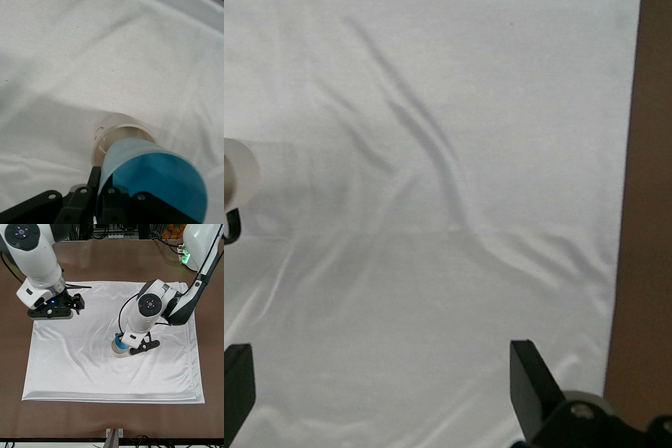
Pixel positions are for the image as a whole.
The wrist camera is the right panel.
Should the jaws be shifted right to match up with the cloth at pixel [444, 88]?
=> Yep.
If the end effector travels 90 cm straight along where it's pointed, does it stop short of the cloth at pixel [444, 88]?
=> Nope.
